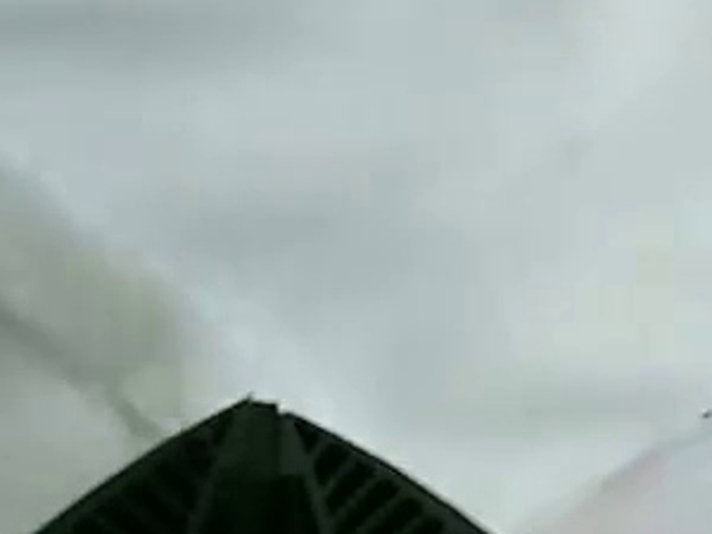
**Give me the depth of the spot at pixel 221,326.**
It's about 5.6 in away.

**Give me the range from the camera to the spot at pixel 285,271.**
The camera is 5.5 in from the spot at pixel 285,271.

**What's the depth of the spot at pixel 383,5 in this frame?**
Looks like 4.9 in.

